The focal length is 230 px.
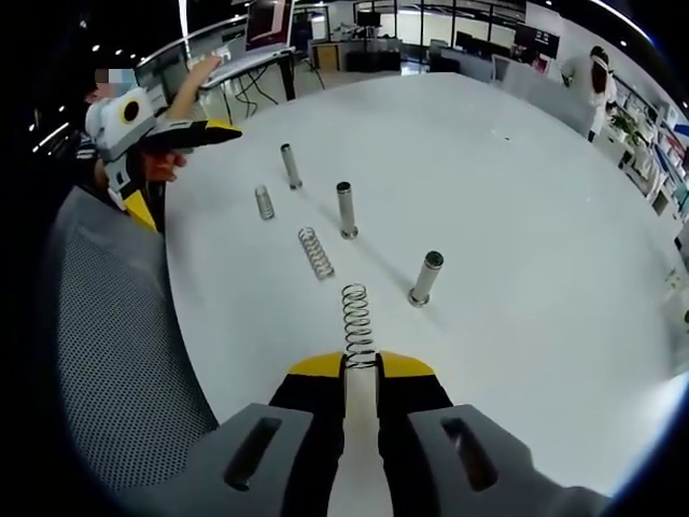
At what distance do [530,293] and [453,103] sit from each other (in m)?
0.53

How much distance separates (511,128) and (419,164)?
0.36m

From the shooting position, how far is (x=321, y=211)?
0.24m

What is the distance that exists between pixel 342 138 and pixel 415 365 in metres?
0.35

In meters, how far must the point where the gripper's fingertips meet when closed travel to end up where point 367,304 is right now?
0.06

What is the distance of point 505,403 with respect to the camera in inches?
4.62

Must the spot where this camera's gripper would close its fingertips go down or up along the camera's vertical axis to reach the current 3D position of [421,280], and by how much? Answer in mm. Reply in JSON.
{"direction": "up", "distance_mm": 43}

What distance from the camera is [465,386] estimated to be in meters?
0.13

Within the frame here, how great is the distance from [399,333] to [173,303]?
0.826 feet

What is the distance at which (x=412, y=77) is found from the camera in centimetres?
65.7

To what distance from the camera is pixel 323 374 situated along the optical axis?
0.08m

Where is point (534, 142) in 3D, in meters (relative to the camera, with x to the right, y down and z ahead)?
(0.422, -0.258, 0.355)

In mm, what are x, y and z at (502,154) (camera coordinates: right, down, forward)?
(260, -173, 308)

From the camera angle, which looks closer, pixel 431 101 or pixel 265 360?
pixel 265 360

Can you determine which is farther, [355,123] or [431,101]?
[431,101]

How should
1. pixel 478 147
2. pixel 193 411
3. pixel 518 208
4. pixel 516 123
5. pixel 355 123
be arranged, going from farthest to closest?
pixel 516 123 > pixel 355 123 > pixel 478 147 > pixel 518 208 > pixel 193 411

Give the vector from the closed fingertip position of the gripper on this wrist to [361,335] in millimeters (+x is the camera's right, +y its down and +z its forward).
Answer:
(2, 0, 39)

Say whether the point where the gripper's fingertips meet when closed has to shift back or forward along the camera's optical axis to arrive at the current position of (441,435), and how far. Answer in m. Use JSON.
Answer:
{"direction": "back", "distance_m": 0.082}

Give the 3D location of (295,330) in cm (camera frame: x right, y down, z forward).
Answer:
(-4.6, 6.0, 16.9)

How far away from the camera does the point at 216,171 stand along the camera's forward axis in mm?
324

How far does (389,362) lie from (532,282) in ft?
0.59

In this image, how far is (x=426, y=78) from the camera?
0.66 m

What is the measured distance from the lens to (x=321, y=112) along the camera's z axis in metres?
0.42

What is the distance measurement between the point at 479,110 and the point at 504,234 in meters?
0.46

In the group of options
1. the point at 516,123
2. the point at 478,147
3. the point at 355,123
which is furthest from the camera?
the point at 516,123

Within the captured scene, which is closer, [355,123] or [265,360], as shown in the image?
[265,360]

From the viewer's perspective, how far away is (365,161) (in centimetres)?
29.4
